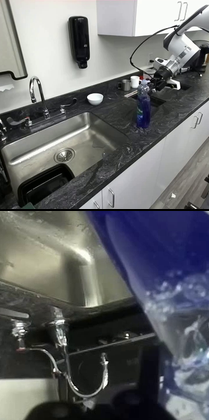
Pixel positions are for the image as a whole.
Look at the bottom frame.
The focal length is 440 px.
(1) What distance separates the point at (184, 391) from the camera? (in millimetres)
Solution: 151mm.
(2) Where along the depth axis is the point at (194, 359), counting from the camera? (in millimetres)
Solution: 150mm.
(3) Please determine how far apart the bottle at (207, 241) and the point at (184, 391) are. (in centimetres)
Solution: 5.2cm.
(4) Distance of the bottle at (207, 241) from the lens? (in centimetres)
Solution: 14.4cm.
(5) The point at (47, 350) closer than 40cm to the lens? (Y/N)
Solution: N.
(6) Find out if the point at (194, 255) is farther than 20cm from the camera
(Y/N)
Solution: N.
